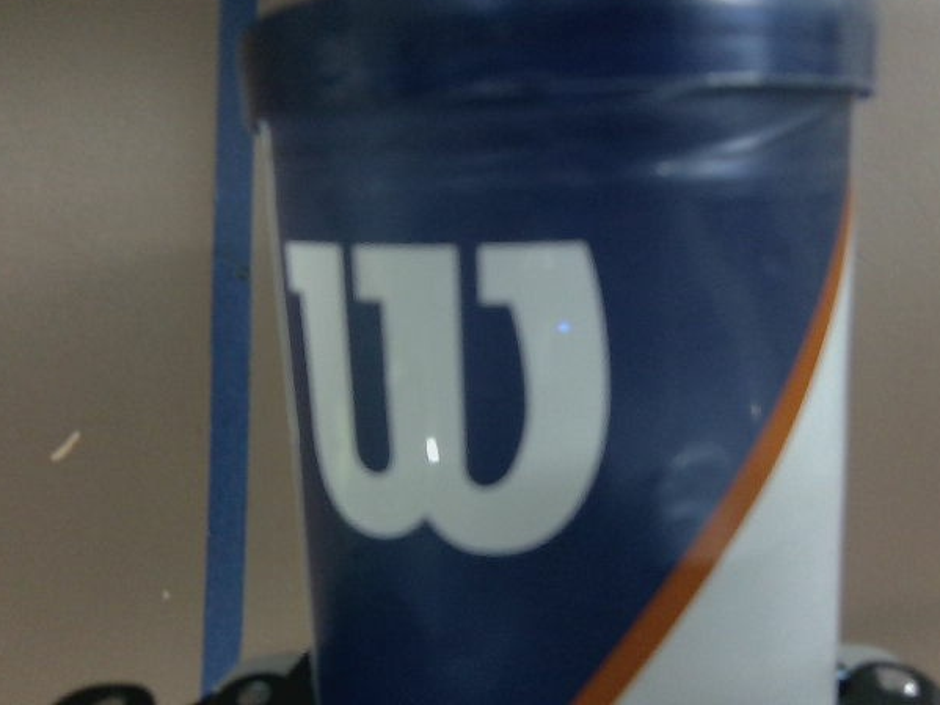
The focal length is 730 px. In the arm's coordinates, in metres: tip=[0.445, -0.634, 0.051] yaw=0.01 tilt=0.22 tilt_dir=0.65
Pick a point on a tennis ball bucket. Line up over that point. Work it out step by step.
Tennis ball bucket: pixel (561, 209)
Spot straight below the gripper: (502, 538)
Error right in the picture ≈ -0.013 m, after correcting for the viewing angle (in raw pixels, the point is right of the landing spot)
Error up in the picture ≈ 0.072 m
Picture right, in the arm's axes = (cos(yaw), sin(yaw)) = (cos(0.01), sin(0.01)) = (1.000, 0.010)
Picture up, in the arm's axes = (-sin(yaw), cos(yaw)) = (-0.010, 1.000)
Move = error right * picture right + error up * picture up = -0.013 * (1.000, 0.010) + 0.072 * (-0.010, 1.000) = (-0.014, 0.072) m
Goal = tip + move = (0.445, -0.634) + (-0.014, 0.072) = (0.431, -0.562) m
Distance to move = sqrt((-0.014)^2 + 0.072^2) = 0.073 m
Lined up to begin with (within 0.02 m)? 0.073 >= 0.02, so no
